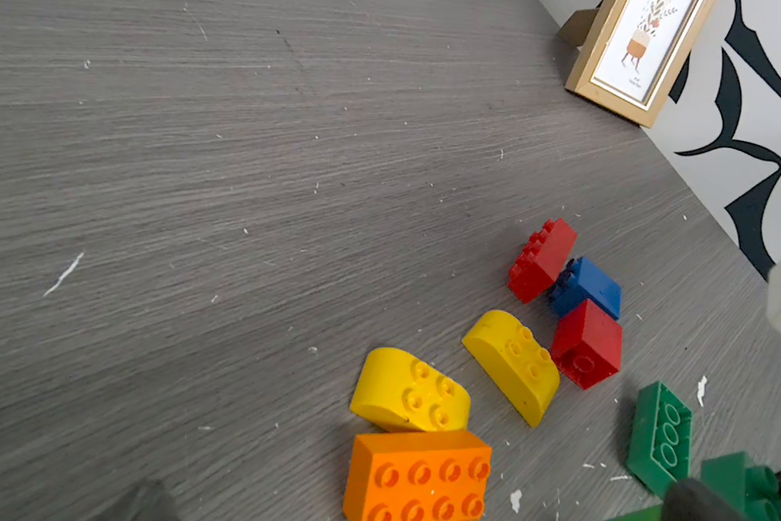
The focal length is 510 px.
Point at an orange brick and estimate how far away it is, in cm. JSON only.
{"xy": [418, 477], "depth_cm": 21.8}
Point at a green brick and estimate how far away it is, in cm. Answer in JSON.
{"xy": [657, 464], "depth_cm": 31.0}
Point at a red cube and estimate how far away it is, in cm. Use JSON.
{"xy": [591, 337], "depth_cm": 33.1}
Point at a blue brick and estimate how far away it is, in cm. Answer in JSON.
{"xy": [581, 285], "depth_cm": 35.7}
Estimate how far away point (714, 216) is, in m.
0.703
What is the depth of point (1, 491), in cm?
17.1
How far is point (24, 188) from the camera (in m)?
0.229
